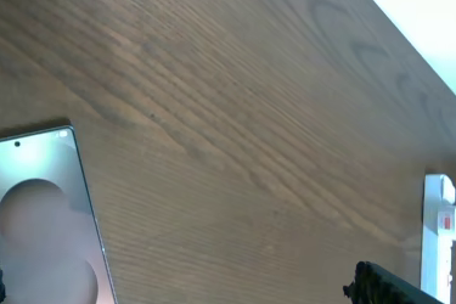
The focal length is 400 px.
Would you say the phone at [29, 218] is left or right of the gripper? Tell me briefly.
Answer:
Left, that's it.
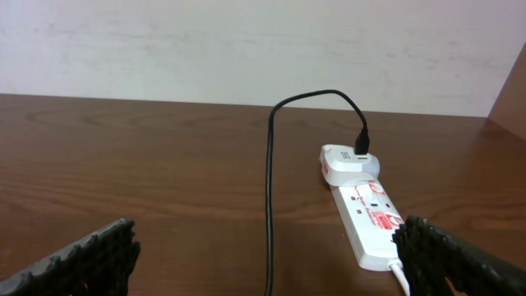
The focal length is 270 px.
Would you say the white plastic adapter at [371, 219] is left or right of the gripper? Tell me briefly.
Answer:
Right, that's it.
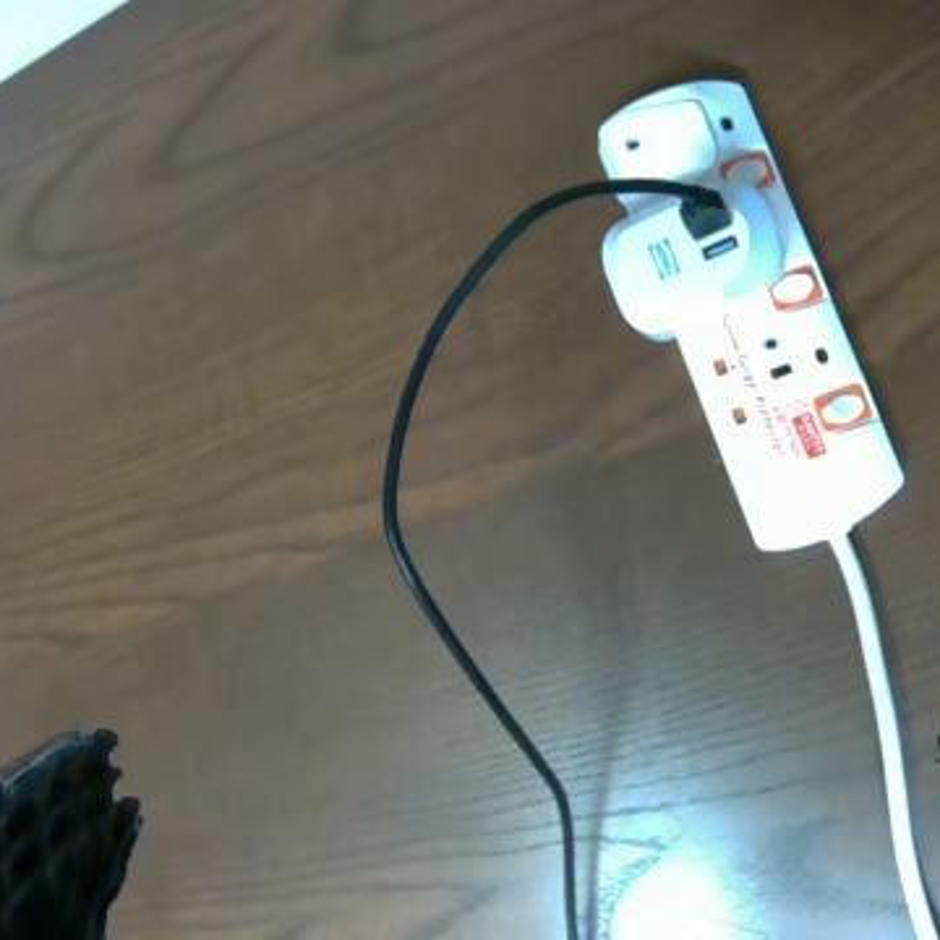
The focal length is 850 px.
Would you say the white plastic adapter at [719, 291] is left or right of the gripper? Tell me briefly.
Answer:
Right, that's it.
